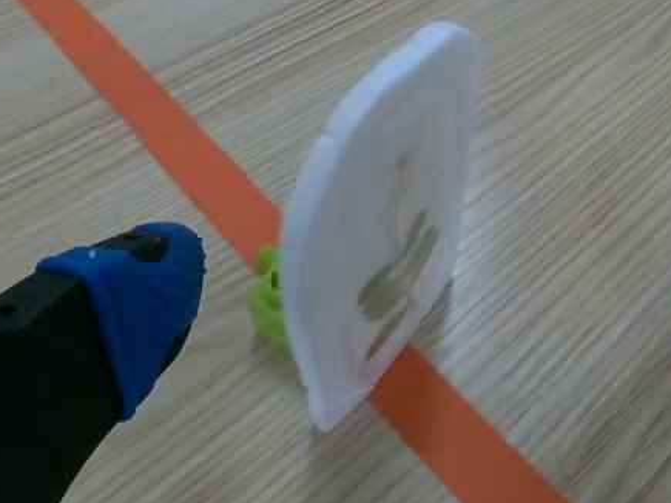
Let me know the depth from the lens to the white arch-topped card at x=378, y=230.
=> approximately 12 cm
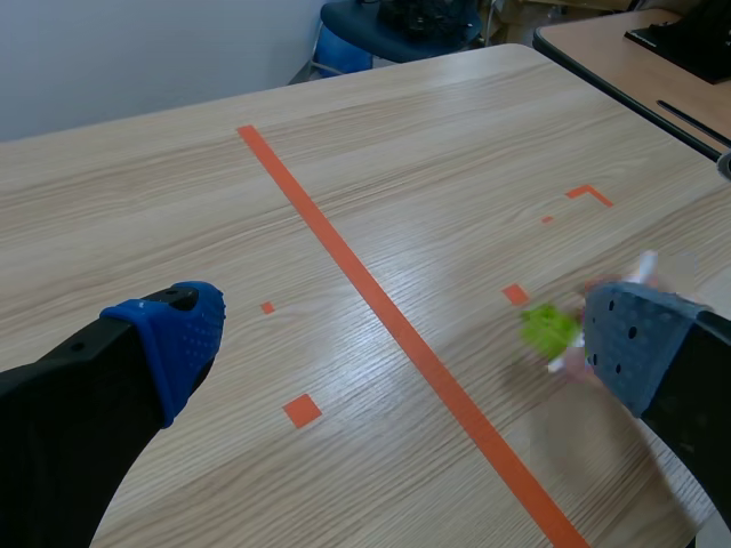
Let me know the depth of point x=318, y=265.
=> approximately 39 cm
